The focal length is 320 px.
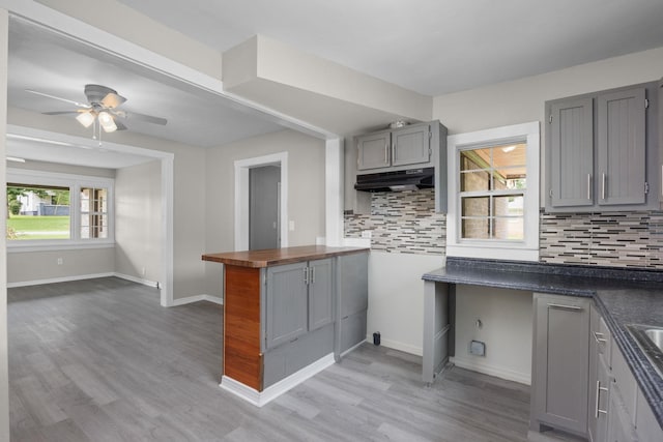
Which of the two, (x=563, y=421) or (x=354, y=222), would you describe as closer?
(x=563, y=421)

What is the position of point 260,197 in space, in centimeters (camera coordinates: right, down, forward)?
(-122, -41, 554)

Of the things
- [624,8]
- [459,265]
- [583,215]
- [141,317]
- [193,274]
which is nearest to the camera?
[624,8]

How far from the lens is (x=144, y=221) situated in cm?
648

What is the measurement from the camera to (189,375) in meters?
2.74

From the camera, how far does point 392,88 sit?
2832mm

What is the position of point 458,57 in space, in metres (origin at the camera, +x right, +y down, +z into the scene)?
(0.95, -1.22, 2.41)

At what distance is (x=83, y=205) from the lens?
7.10 metres

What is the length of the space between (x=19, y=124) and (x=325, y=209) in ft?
11.4

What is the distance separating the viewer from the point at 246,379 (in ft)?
7.90

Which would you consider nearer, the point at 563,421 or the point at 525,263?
the point at 563,421

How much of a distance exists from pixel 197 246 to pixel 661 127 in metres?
5.45

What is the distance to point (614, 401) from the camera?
131cm

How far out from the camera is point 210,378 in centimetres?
269

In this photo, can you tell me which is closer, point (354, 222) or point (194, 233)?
point (354, 222)

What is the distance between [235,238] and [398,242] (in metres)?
2.64

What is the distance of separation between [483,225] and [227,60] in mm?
2616

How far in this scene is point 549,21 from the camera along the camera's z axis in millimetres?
1952

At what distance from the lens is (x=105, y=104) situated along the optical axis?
2.97 meters

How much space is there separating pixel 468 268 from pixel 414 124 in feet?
4.51

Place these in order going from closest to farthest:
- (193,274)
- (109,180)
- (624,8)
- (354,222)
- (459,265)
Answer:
1. (624,8)
2. (459,265)
3. (354,222)
4. (193,274)
5. (109,180)

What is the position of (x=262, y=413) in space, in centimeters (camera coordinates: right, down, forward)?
(-48, 133, 222)

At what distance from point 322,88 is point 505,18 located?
123 centimetres
